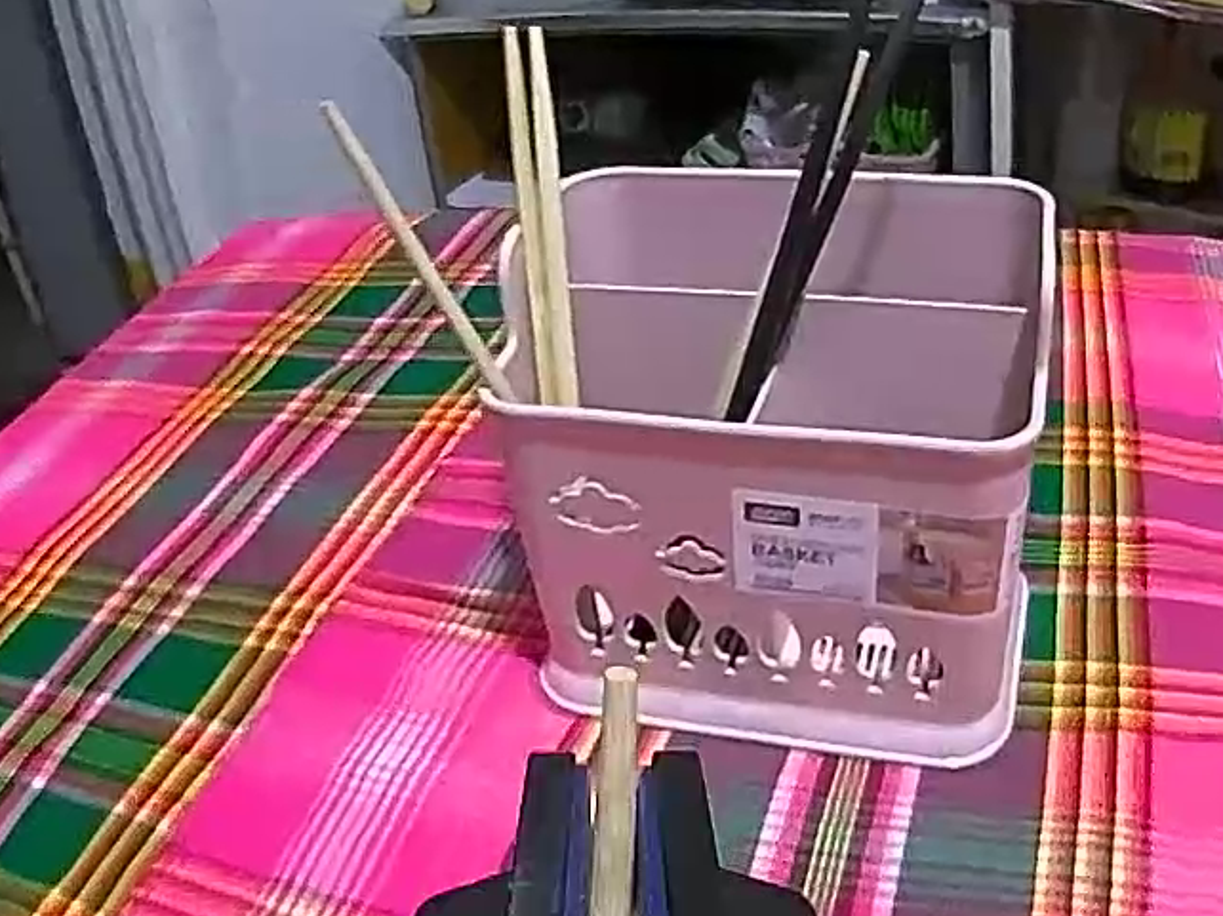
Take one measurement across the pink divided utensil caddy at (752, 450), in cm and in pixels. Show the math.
Real size ≈ 13.8 cm
Edge pixels: (495, 423), (1029, 479)
Size in the image = √((1029 − 495)² + (479 − 423)²) = 537 px
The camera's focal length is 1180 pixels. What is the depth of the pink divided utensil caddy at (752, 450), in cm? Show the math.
Distance from the camera = focal length × real size / size in the image = 1180 × 13.8 / 537 = 30.3 cm
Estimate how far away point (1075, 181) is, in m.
1.44
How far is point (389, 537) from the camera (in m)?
0.45
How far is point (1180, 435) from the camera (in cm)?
43.9
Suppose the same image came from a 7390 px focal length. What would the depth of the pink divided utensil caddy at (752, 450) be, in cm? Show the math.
Distance from the camera = focal length × real size / size in the image = 7390 × 13.8 / 537 = 189.9 cm
